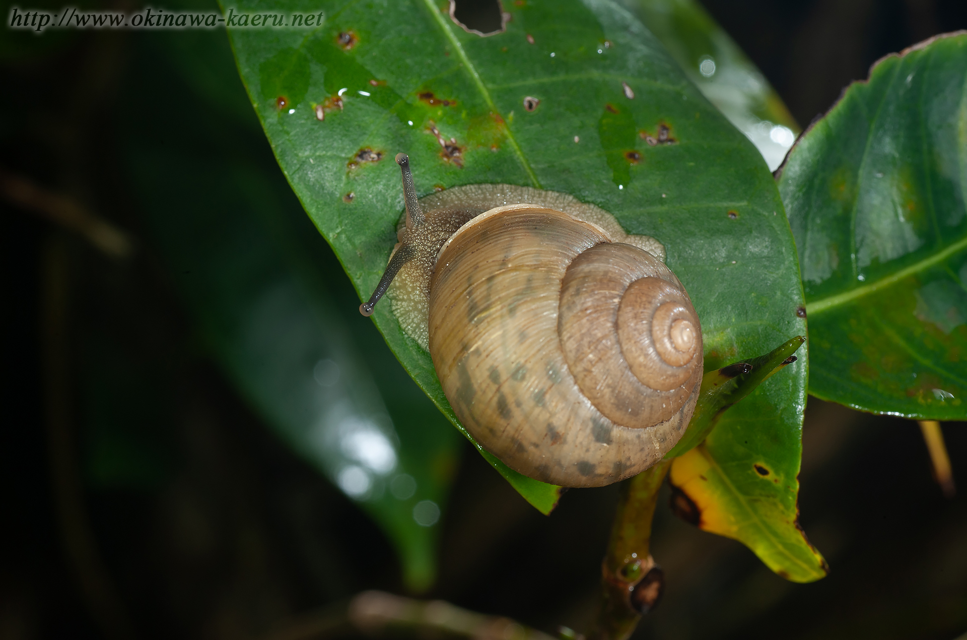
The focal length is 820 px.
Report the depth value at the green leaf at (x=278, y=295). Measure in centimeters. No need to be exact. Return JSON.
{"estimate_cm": 10}
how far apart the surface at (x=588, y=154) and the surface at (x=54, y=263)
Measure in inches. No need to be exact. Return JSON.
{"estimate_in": 3}
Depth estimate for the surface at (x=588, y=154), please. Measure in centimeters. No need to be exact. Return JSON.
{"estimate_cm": 7}
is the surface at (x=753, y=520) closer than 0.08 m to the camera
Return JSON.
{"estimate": true}
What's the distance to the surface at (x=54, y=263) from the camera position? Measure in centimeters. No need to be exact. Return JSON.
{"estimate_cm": 11}
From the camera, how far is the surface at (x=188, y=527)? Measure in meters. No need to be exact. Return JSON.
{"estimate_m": 0.12}
